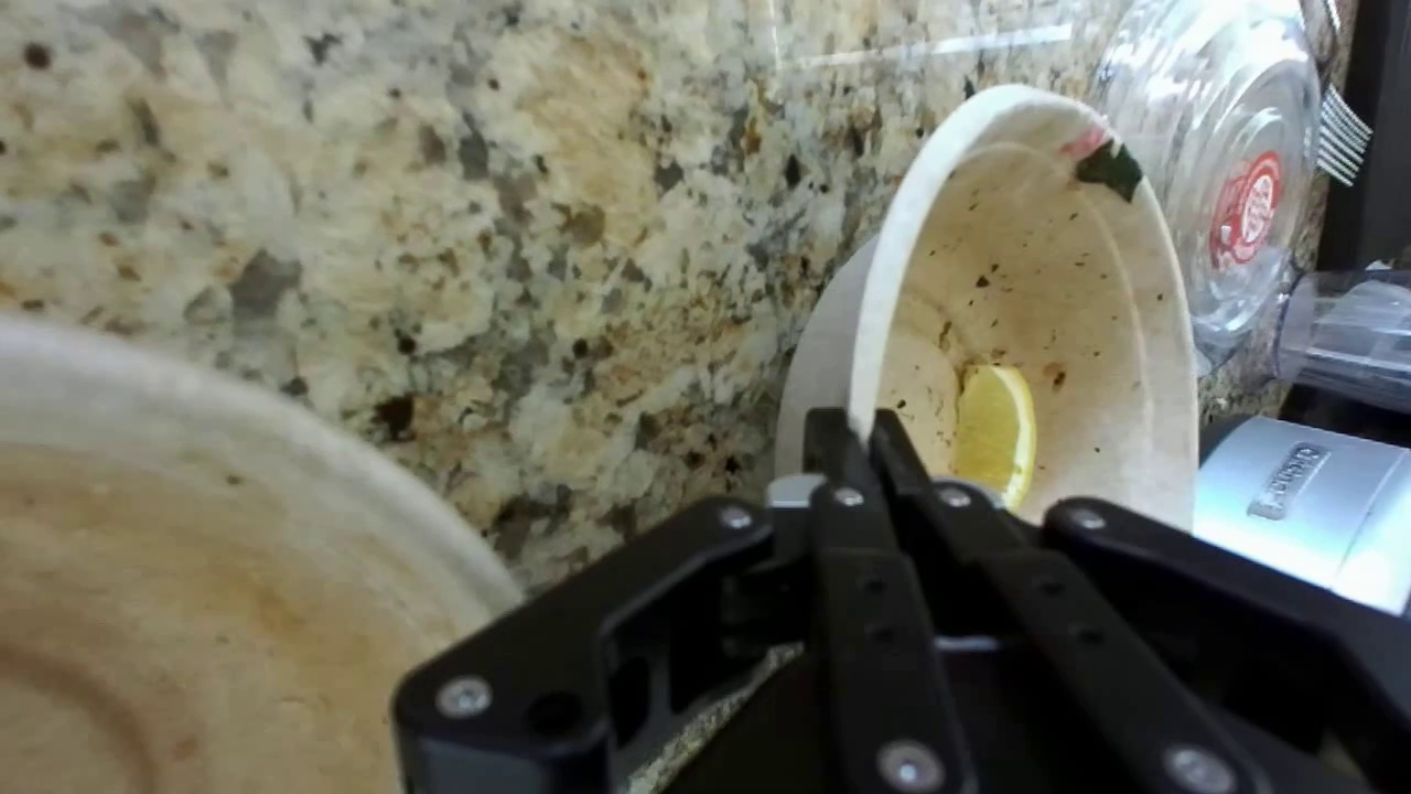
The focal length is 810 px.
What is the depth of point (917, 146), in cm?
26.4
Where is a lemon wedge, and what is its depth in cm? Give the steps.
Position in the image: (997, 431)
Edges: (956, 433), (1035, 439)
Apparent size = √((1035 - 956)² + (439 - 433)²) = 79 px
Actual size ≈ 2.5 cm
Depth = focal length × actual size / apparent size = 810 × 2.5 / 79 = 25.6 cm
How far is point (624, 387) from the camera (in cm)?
20.7
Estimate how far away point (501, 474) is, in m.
0.19
